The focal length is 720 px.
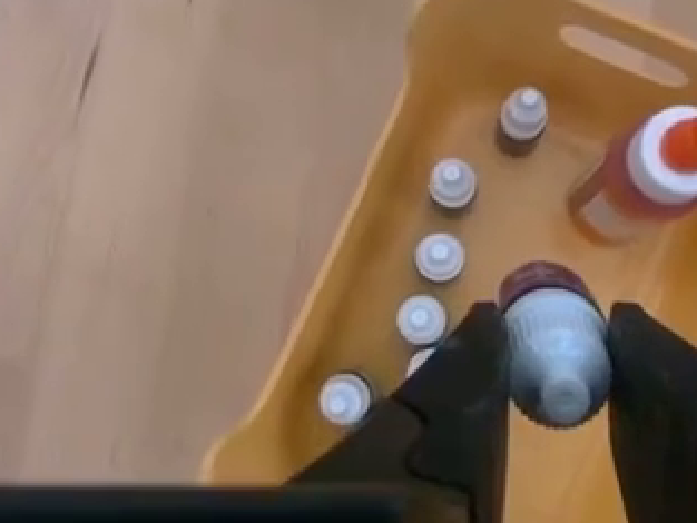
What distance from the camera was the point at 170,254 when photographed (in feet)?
1.032

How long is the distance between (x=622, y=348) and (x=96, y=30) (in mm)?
300

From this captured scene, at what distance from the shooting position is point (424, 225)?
0.983 feet

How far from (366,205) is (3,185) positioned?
0.161 m

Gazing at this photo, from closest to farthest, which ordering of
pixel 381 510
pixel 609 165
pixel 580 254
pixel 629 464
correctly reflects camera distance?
pixel 381 510
pixel 629 464
pixel 609 165
pixel 580 254

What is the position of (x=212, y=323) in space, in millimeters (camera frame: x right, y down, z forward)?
(-53, 25, 310)

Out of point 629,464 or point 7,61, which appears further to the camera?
point 7,61

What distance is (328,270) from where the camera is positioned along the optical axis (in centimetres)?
25.6

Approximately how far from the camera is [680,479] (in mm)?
69

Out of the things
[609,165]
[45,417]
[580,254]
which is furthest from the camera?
[45,417]

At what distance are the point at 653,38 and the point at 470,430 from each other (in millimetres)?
196

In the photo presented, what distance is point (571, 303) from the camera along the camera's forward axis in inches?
4.07

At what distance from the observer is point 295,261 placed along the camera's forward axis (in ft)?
1.010

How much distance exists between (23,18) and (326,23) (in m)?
0.130

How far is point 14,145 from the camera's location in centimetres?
32.7

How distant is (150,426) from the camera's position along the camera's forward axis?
1.014ft

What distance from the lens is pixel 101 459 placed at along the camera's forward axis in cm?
31.0

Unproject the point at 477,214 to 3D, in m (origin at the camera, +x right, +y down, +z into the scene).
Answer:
(0.054, -0.020, 0.298)

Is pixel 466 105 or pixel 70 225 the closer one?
pixel 466 105

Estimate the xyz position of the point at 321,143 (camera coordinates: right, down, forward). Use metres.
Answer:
(-0.010, -0.050, 0.311)

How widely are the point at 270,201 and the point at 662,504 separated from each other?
0.250 meters

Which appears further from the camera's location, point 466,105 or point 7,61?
point 7,61

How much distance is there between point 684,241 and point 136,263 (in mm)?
225
